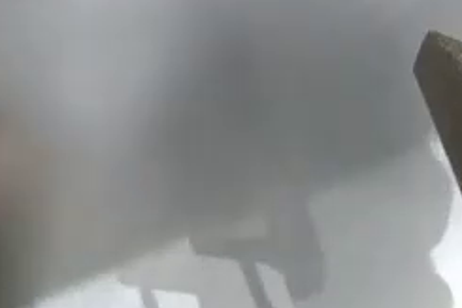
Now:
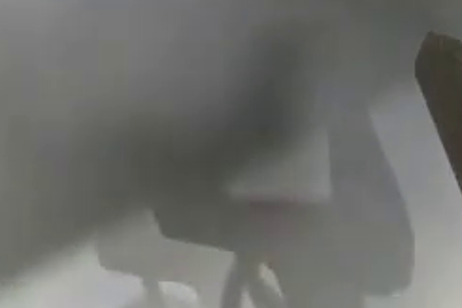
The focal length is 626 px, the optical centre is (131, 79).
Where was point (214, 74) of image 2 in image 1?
[330, 96]
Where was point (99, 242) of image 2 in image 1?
[223, 225]
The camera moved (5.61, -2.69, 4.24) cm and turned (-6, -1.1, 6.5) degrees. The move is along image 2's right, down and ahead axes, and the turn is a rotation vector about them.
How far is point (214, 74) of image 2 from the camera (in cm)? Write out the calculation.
Same point in image 1: (330, 96)
Lens distortion: small
Corrected for the turn = (330, 96) rotated by (6, 1.1, -6.5) degrees = (341, 7)
Parallax in x = 341 − 214 = 127 px
Pixels from centre = 341 − 131 = 210 px
Depth = (focal length × move right − pixels from centre × move ahead) ÷ parallax = (626 × 5.61 − 210 × 4.24) ÷ 127 = (3511.86 − 890.4) ÷ 127 = 2621.46 ÷ 127 = 20.6 cm
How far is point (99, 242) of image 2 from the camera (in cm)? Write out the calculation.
Same point in image 1: (223, 225)
Lens distortion: small
Corrected for the turn = (223, 225) rotated by (6, 1.1, -6.5) degrees = (246, 146)
Parallax in x = 246 − 99 = 147 px
Pixels from centre = 246 − 131 = 115 px
Depth = (focal length × move right − pixels from centre × move ahead) ÷ parallax = (626 × 5.61 − 115 × 4.24) ÷ 147 = (3511.86 − 487.6) ÷ 147 = 3024.26 ÷ 147 = 20.6 cm
